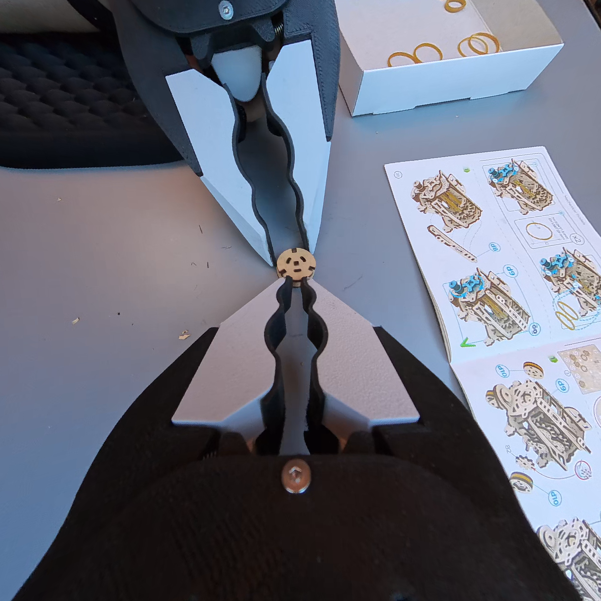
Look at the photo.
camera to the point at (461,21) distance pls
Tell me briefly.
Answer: About 246 mm.
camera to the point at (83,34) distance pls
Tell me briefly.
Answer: About 188 mm.
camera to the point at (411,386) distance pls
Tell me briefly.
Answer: About 73 mm.
